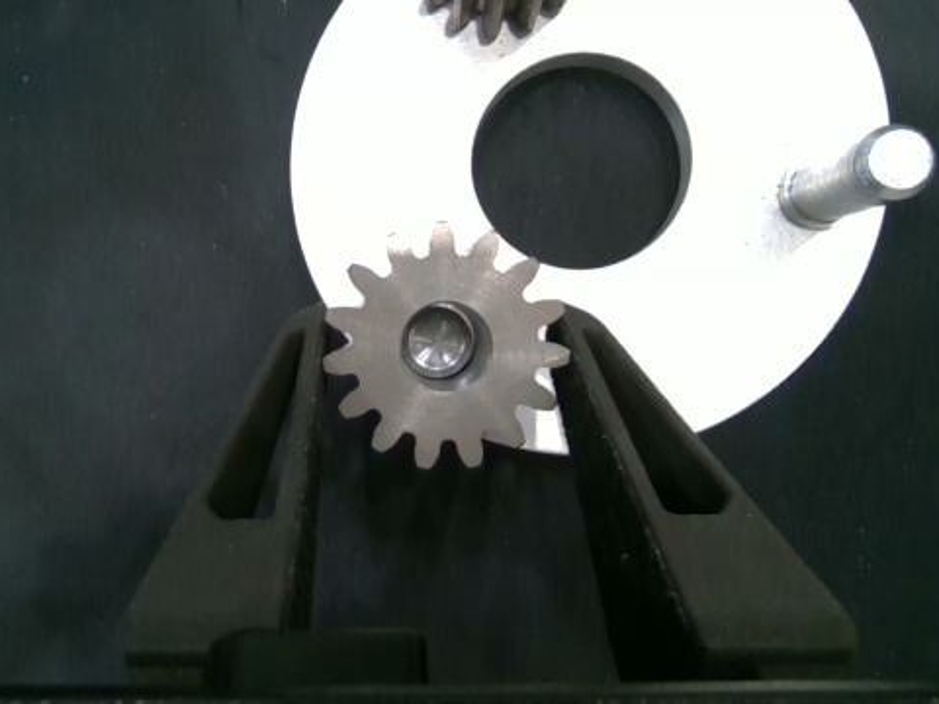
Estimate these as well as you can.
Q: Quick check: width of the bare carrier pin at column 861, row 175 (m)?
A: 0.012 metres
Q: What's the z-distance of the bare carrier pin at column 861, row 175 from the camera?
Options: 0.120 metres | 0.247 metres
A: 0.120 metres
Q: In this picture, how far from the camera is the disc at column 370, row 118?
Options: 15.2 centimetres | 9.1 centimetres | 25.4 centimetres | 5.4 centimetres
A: 15.2 centimetres
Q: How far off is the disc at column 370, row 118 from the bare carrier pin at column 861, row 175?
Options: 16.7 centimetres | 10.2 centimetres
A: 10.2 centimetres
